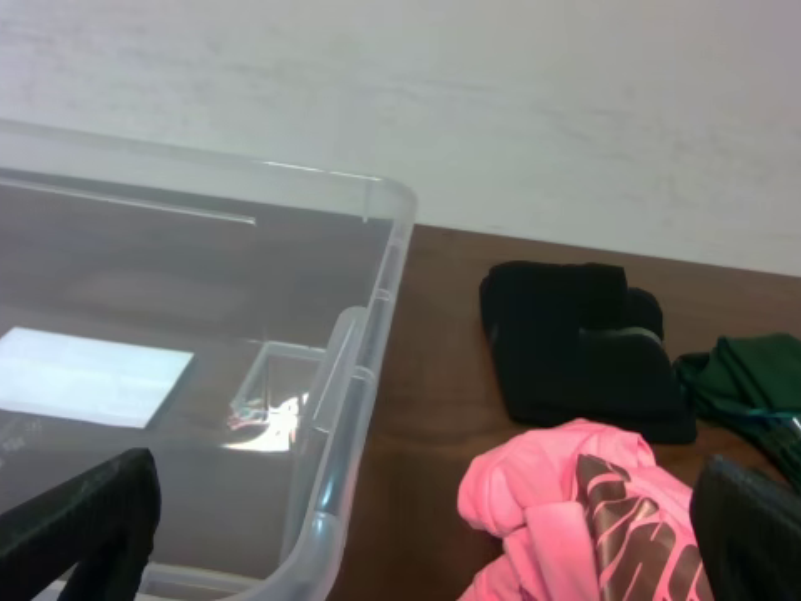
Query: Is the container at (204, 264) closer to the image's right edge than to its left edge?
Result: No
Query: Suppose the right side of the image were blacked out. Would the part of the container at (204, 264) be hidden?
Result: No
